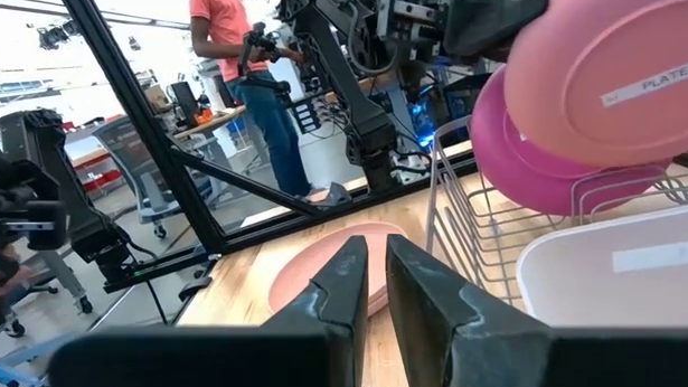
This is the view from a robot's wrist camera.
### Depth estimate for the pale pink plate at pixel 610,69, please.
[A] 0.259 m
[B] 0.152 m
[A] 0.259 m

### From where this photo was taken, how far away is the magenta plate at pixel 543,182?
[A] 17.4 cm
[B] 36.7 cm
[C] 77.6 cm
[B] 36.7 cm

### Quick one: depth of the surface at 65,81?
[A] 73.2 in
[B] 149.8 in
[B] 149.8 in

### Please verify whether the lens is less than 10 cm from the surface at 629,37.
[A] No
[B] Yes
[A] No

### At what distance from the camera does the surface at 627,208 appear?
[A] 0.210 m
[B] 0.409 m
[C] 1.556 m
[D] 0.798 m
[B] 0.409 m

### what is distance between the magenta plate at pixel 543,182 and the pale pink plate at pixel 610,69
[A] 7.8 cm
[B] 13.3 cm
[B] 13.3 cm

